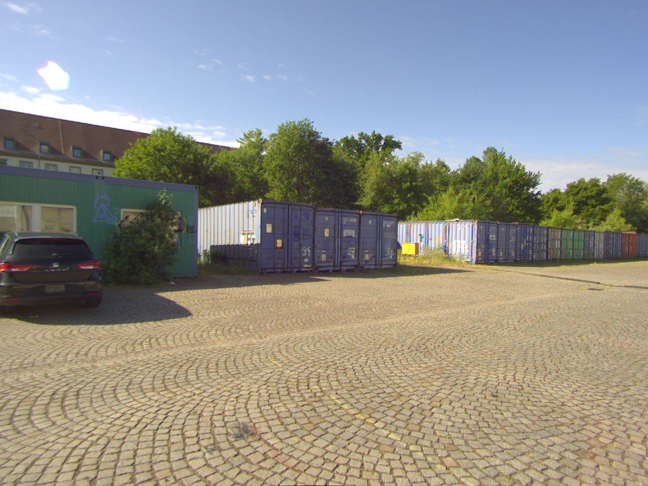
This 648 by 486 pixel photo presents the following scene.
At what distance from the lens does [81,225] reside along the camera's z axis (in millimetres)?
11219

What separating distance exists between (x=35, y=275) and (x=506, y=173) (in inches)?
2630

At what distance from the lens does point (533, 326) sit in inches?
265

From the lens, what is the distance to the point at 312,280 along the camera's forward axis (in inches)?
485

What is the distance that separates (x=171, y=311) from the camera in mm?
7348

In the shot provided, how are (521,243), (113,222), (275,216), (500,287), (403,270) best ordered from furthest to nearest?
1. (521,243)
2. (403,270)
3. (275,216)
4. (500,287)
5. (113,222)

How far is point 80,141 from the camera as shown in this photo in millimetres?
62051

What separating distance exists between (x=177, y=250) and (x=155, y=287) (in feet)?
10.9

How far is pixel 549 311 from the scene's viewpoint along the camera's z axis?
8.48 m

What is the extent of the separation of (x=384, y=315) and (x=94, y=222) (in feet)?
28.9

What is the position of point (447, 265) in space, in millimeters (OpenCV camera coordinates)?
(6226, 1076, 20270)

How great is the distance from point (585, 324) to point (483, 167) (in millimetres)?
54544

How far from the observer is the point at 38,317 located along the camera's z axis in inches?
257

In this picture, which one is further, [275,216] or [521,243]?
[521,243]

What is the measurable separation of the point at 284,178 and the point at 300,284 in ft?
103

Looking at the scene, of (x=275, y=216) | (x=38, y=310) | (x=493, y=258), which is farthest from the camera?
(x=493, y=258)

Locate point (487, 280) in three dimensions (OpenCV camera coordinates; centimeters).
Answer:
(590, 129, 1448)

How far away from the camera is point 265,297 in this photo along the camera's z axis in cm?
915

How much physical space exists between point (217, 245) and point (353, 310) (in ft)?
34.1

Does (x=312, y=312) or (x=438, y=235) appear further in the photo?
(x=438, y=235)

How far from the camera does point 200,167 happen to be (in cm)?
3042

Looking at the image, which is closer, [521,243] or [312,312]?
[312,312]

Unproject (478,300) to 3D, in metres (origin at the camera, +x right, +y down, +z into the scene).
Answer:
(3.89, 1.40, 10.13)
